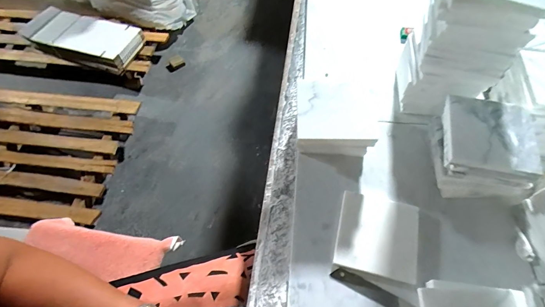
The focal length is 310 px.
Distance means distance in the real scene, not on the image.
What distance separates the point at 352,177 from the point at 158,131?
43.12 inches

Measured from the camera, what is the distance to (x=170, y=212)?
4.038 feet

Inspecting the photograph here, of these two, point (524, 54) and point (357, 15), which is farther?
point (357, 15)

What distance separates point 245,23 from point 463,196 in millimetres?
1349

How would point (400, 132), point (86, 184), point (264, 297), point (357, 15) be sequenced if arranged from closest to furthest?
point (264, 297), point (400, 132), point (357, 15), point (86, 184)

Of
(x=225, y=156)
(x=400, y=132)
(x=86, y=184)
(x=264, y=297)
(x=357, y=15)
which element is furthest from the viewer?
(x=225, y=156)

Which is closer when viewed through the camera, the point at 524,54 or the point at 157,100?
the point at 524,54

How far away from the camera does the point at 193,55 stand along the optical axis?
1469mm

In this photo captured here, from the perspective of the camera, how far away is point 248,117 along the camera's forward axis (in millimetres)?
1431

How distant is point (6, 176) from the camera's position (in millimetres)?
1087

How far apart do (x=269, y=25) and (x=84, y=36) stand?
0.775 meters

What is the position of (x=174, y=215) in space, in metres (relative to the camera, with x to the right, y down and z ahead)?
(-0.381, 0.242, 1.226)

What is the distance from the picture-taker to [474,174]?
0.390m

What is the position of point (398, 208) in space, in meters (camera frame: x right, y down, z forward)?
(0.174, 0.075, 0.428)

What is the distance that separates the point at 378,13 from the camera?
2.002 ft

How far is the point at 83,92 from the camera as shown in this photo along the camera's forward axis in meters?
1.368

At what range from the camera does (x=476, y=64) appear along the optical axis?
394 mm

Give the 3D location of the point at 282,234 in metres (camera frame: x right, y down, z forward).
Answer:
(0.013, 0.112, 0.431)

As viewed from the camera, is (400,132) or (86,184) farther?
(86,184)

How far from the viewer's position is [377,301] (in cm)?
38.0

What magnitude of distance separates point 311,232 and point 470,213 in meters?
0.221

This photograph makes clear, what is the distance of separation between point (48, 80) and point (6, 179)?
47.2 cm

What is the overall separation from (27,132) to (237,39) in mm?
938
